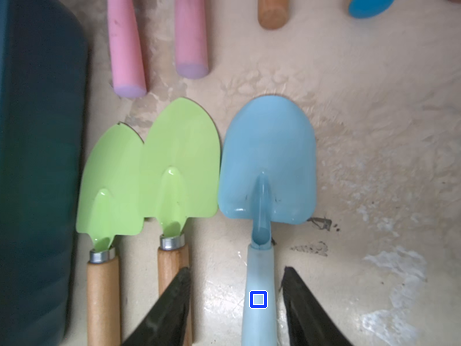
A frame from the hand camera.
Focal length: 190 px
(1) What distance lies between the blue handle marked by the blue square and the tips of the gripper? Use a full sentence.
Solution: From the fingertips, the distance to the blue handle marked by the blue square comes to 4.1 centimetres.
